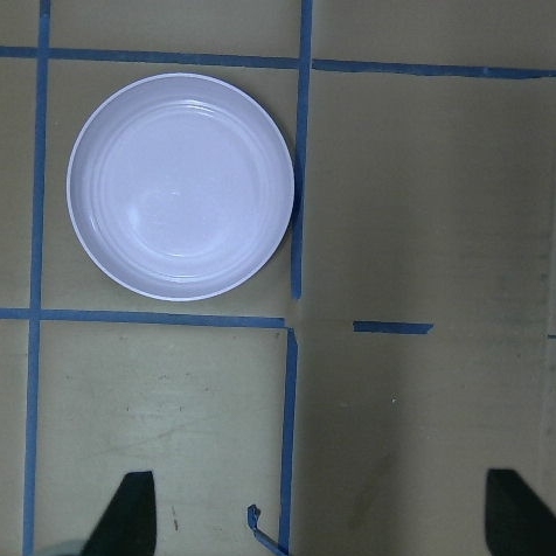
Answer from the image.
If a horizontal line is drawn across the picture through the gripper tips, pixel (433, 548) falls below it.
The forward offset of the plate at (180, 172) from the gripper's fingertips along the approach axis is 14 inches.
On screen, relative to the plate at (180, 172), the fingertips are lower.
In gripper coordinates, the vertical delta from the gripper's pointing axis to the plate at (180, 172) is 5 inches up.
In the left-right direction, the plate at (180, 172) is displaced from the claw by 4 inches to the left.
